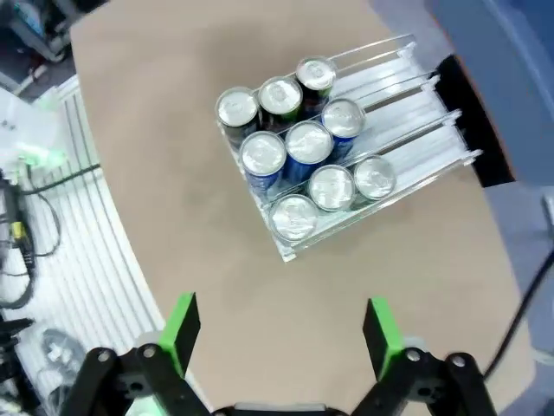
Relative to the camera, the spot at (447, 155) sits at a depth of 48 cm.
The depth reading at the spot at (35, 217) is 61 cm.
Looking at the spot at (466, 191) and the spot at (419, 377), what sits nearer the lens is the spot at (419, 377).
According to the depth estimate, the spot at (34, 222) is 61 cm from the camera.
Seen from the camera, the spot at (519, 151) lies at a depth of 25 cm.
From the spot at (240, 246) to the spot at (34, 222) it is 57 cm.
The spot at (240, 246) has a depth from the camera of 47 cm.
